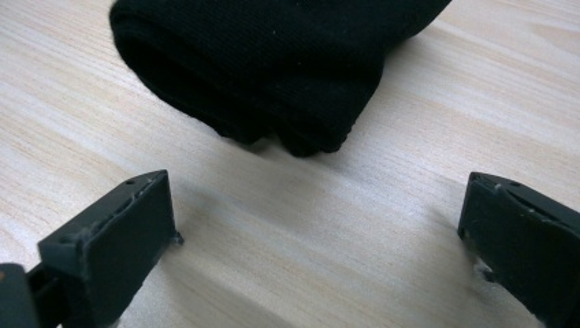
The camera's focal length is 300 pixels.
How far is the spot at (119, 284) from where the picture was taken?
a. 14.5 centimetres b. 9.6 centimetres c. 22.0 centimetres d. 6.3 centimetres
d
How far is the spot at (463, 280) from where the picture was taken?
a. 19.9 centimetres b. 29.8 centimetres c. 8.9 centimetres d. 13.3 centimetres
c
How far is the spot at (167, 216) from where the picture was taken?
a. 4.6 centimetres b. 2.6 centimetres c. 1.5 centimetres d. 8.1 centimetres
d
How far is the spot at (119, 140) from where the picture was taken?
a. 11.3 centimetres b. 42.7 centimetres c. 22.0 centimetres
a
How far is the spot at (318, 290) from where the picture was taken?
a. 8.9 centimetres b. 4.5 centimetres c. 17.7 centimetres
a
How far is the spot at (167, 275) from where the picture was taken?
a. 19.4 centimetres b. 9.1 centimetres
b
